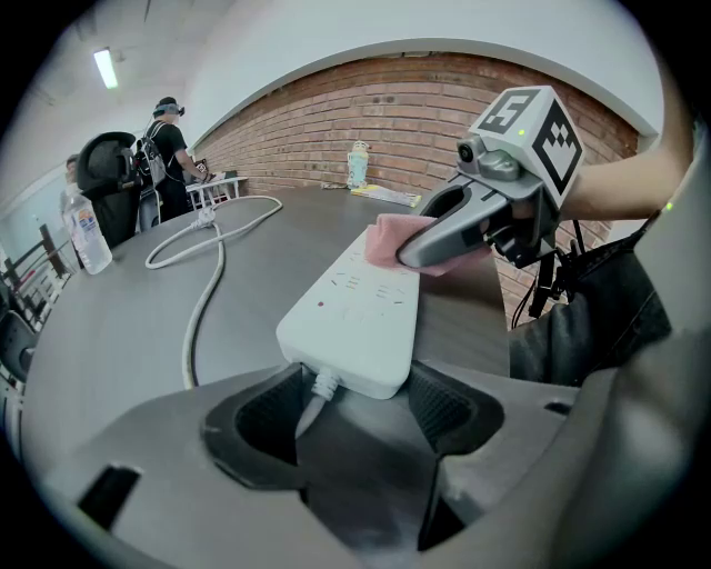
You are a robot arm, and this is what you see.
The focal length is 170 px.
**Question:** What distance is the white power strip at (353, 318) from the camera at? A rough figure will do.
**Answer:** 10 centimetres

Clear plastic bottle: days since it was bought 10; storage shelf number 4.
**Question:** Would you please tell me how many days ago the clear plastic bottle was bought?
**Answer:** The clear plastic bottle was bought 10 days ago.

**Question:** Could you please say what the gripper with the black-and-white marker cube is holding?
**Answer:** It is holding a pink cloth.

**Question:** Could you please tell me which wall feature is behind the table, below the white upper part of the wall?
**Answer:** A brick section

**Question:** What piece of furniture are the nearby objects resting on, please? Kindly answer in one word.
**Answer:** Table

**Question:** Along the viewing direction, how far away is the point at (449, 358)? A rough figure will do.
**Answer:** 12 centimetres

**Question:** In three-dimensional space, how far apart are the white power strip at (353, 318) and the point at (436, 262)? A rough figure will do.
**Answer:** 10 centimetres

